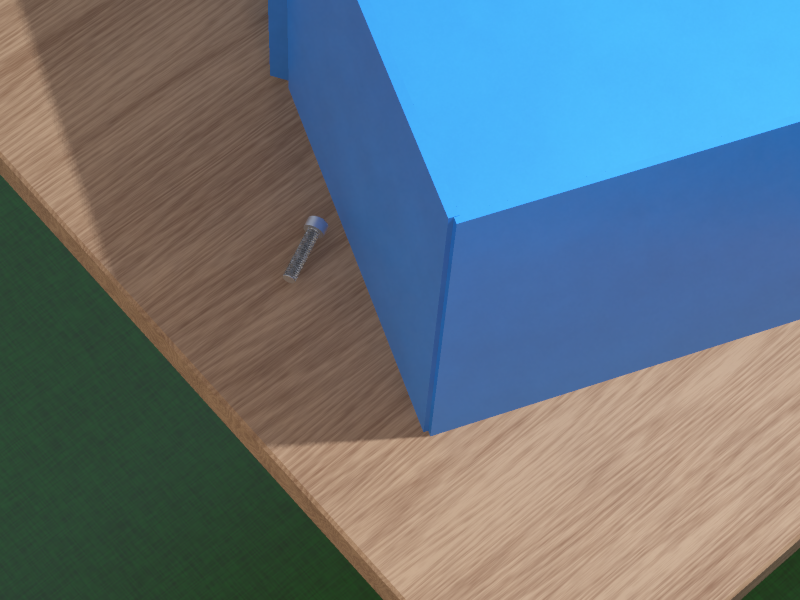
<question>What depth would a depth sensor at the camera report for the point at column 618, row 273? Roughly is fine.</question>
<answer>The camera is 106 cm from the point at column 618, row 273.</answer>
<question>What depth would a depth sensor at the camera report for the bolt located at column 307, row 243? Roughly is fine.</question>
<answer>The camera is 120 cm from the bolt located at column 307, row 243.</answer>
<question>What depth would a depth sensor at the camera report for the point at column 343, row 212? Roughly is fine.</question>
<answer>The camera is 120 cm from the point at column 343, row 212.</answer>
